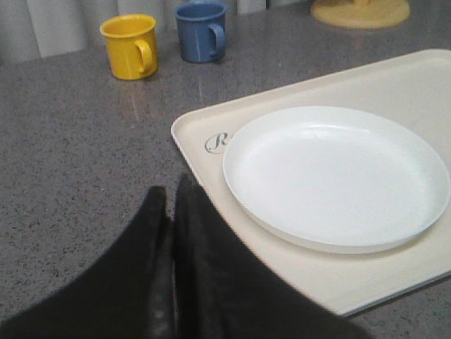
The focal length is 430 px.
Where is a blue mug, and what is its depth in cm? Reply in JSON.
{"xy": [200, 18], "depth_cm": 58.8}
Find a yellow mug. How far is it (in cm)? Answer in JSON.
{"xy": [128, 33], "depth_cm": 61.9}
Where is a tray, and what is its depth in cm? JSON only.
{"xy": [411, 89], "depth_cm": 50.4}
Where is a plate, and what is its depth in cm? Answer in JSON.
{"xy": [337, 179], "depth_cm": 38.5}
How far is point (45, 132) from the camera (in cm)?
51.2
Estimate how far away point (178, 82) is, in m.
0.585
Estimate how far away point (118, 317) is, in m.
0.060
